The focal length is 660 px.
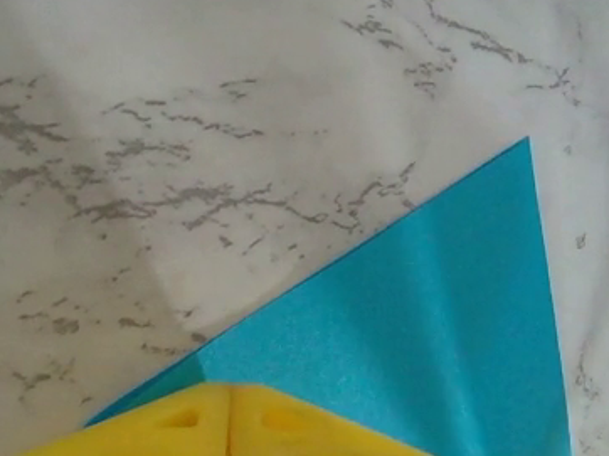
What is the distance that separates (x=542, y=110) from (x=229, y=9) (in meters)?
0.076

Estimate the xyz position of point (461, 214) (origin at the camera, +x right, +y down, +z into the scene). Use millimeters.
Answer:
(28, -3, 123)

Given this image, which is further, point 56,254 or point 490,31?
point 490,31

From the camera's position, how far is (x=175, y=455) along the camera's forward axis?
0.227 feet

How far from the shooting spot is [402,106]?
4.28 inches

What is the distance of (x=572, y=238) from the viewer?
15.0 cm

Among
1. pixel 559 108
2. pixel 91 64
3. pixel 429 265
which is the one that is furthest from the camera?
pixel 559 108

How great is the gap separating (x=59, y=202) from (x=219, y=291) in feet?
0.087

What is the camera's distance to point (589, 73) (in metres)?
0.144

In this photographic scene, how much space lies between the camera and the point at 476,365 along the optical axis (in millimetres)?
133

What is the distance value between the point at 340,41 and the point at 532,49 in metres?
0.050

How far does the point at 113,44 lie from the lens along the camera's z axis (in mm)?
75

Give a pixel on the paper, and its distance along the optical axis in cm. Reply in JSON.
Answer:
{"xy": [428, 320], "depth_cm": 12.0}

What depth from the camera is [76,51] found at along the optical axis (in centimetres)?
7.2

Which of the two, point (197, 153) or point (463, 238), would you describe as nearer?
point (197, 153)

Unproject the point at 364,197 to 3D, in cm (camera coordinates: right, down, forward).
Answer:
(0.9, -0.5, 10.6)

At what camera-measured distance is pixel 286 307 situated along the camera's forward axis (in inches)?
3.88
